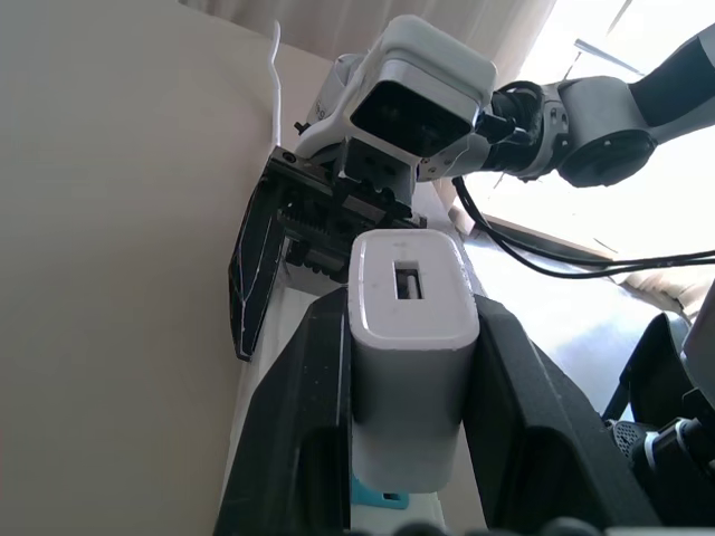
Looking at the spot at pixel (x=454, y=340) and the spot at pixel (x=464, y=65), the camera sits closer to the spot at pixel (x=454, y=340).
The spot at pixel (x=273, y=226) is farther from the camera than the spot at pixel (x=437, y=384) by 98 mm.
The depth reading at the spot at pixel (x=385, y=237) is 96 mm.
